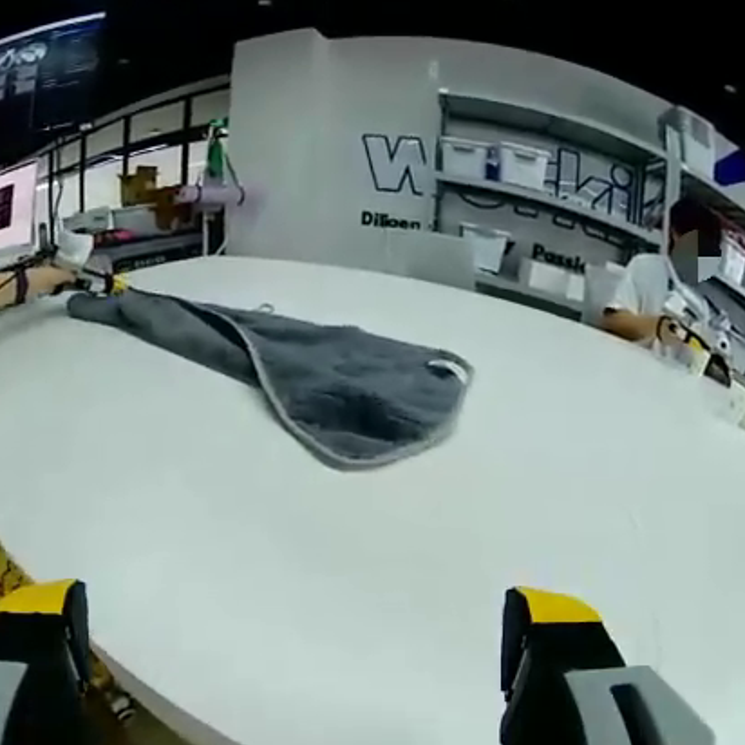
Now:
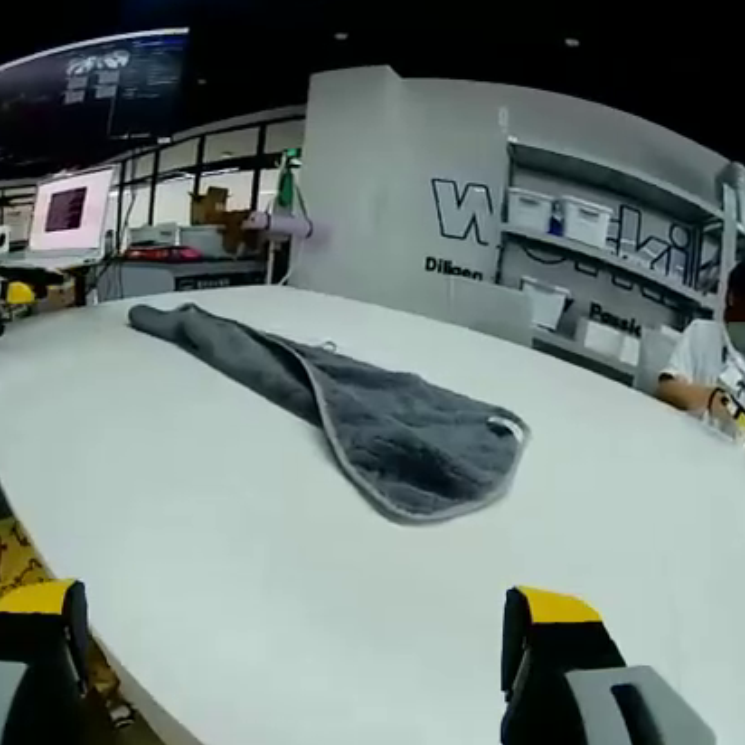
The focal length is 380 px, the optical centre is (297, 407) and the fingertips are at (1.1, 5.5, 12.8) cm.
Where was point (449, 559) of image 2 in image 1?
[398, 501]
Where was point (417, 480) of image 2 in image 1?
[358, 427]
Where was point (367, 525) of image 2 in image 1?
[315, 478]
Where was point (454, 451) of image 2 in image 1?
[395, 395]
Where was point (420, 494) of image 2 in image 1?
[362, 441]
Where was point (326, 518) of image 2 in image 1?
[273, 473]
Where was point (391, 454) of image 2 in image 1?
[330, 405]
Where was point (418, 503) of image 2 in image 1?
[361, 449]
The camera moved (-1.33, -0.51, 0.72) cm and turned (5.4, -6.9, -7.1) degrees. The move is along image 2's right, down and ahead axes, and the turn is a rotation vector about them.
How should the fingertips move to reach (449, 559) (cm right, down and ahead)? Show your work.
Match in image 1: (398, 501)
Lens distortion: too large to triangulate
Depth by eye ≈ 23.2 cm
Right of the camera ≈ 10.4 cm
Down from the camera ≈ 10.5 cm
From the fingertips = (right, down, depth) − fingertips = (10.4, 10.5, 23.2) − (1.1, 5.5, 12.8) = (9.3, 5.0, 10.4) cm
Between the fingers? no
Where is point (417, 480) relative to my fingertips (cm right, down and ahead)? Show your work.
Match in image 1: (358, 427)
Lens distortion: too large to triangulate
Depth by eye ≈ 29.9 cm
Right of the camera ≈ 9.8 cm
Down from the camera ≈ 6.0 cm
From the fingertips = (right, down, depth) − fingertips = (9.8, 6.0, 29.9) − (1.1, 5.5, 12.8) = (8.7, 0.5, 17.1) cm
Between the fingers? no
